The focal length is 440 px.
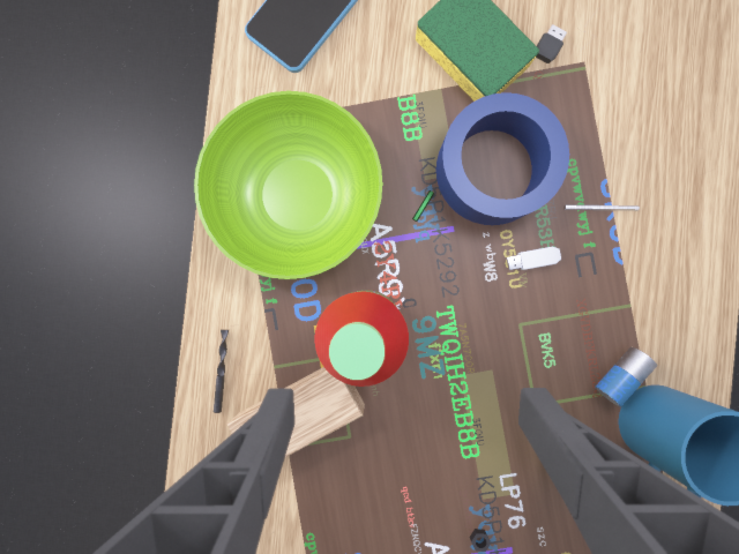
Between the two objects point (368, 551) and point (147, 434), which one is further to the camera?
point (147, 434)

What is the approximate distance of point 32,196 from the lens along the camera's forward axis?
1.23m

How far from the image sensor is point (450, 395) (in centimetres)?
42.4

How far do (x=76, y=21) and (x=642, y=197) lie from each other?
4.884 feet

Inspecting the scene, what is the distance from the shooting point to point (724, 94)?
422 mm

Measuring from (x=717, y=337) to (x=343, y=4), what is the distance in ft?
1.56

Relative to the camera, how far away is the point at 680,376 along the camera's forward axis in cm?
41.8

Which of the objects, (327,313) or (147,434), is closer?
(327,313)

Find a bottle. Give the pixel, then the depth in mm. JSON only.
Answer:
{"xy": [361, 339], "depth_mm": 239}

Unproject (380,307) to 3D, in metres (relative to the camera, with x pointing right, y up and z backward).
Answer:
(0.007, -0.020, -0.283)

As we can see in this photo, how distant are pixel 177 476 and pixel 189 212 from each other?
918 mm

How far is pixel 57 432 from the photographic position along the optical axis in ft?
3.98

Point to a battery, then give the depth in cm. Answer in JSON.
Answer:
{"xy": [626, 376], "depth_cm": 39.5}

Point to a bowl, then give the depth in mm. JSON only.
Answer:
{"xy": [288, 185], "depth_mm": 428}

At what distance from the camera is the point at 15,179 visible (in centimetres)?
122.9

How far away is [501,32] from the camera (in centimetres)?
39.9

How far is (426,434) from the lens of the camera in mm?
423

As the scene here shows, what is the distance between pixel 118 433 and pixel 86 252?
19.83 inches

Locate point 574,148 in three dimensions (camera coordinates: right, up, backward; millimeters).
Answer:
(196, 123, -425)

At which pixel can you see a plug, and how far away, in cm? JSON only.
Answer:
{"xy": [535, 259], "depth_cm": 41.5}

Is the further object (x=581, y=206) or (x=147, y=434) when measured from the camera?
(x=147, y=434)

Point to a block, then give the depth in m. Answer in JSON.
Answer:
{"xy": [314, 409], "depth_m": 0.388}
